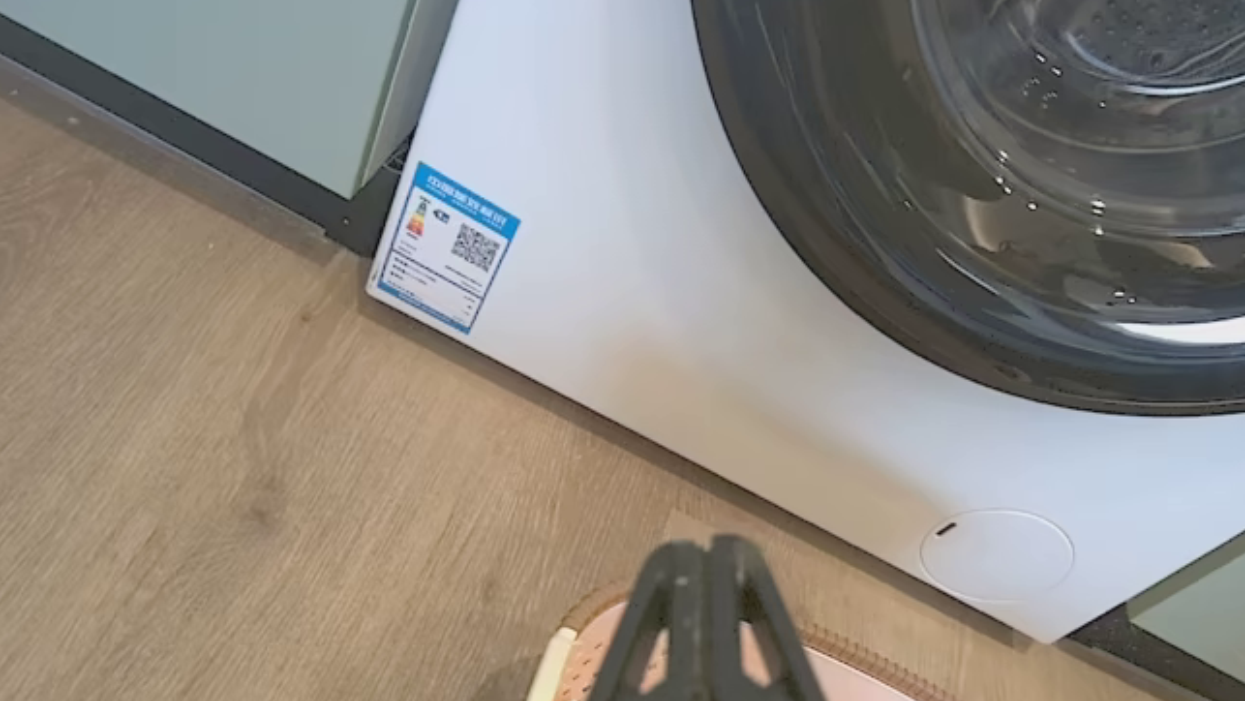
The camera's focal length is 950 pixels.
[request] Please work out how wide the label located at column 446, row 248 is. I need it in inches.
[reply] ~2.7 in
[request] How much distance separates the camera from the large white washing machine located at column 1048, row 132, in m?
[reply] ~0.490 m
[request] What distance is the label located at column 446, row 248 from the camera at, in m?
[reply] ~0.604 m
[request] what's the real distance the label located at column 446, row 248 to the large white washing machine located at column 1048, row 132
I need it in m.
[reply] ~0.365 m
